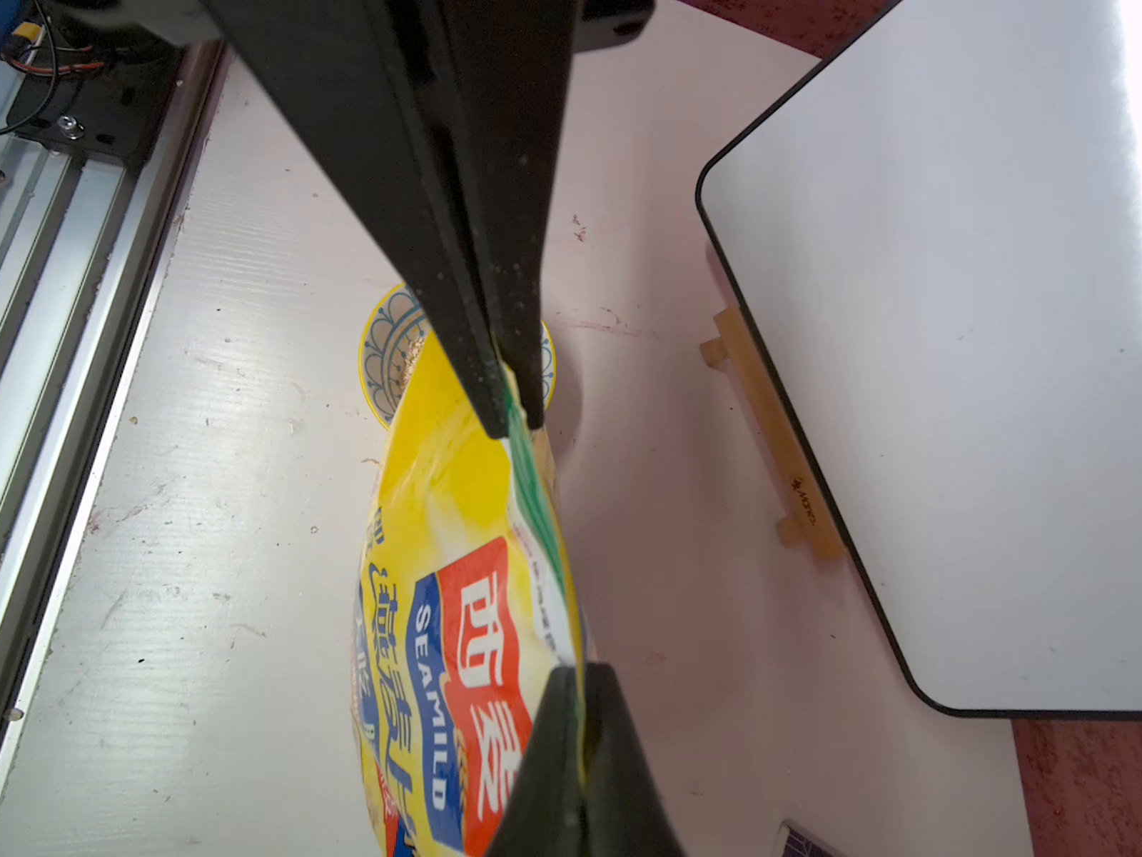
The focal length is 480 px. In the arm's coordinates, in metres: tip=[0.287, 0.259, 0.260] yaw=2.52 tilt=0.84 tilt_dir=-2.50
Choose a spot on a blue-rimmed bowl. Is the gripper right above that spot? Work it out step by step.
Blue-rimmed bowl: pixel (396, 328)
Spot straight below the gripper: (459, 621)
Gap right in the picture: about -0.060 m
Gap up in the picture: about 0.169 m
Picture right, in the arm's axes = (cos(yaw), sin(yaw)) = (cos(2.52), sin(2.52)) = (-0.813, 0.582)
Picture up, in the arm's axes = (-sin(yaw), cos(yaw)) = (-0.582, -0.813)
Move = gap right * picture right + gap up * picture up = -0.060 * (-0.813, 0.582) + 0.169 * (-0.582, -0.813) = (-0.050, -0.172) m
Target = tip + move = (0.287, 0.259) + (-0.050, -0.172) = (0.237, 0.087) m
Length of the move = sqrt((-0.050)^2 + (-0.172)^2) = 0.179 m
Lined up (within 0.02 m)? 0.179 >= 0.02, so no
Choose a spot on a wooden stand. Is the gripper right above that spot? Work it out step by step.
Wooden stand: pixel (806, 528)
Spot straight below the gripper: (459, 621)
Gap right in the picture: about 0.243 m
Gap up in the picture: about 0.063 m
Picture right, in the arm's axes = (cos(yaw), sin(yaw)) = (cos(2.52), sin(2.52)) = (-0.813, 0.582)
Picture up, in the arm's axes = (-sin(yaw), cos(yaw)) = (-0.582, -0.813)
Move = gap right * picture right + gap up * picture up = 0.243 * (-0.813, 0.582) + 0.063 * (-0.582, -0.813) = (-0.234, 0.090) m
Target = tip + move = (0.287, 0.259) + (-0.234, 0.090) = (0.053, 0.349) m
Length of the move = sqrt((-0.234)^2 + 0.090^2) = 0.251 m
Lined up (within 0.02 m)? 0.251 >= 0.02, so no
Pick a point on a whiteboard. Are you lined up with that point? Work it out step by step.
Whiteboard: pixel (986, 218)
Spot straight below the gripper: (459, 621)
Gap right in the picture: about 0.266 m
Gap up in the picture: about 0.215 m
Picture right, in the arm's axes = (cos(yaw), sin(yaw)) = (cos(2.52), sin(2.52)) = (-0.813, 0.582)
Picture up, in the arm's axes = (-sin(yaw), cos(yaw)) = (-0.582, -0.813)
Move = gap right * picture right + gap up * picture up = 0.266 * (-0.813, 0.582) + 0.215 * (-0.582, -0.813) = (-0.341, -0.020) m
Target = tip + move = (0.287, 0.259) + (-0.341, -0.020) = (-0.054, 0.239) m
Length of the move = sqrt((-0.341)^2 + (-0.020)^2) = 0.342 m
Lined up (within 0.02 m)? 0.342 >= 0.02, so no
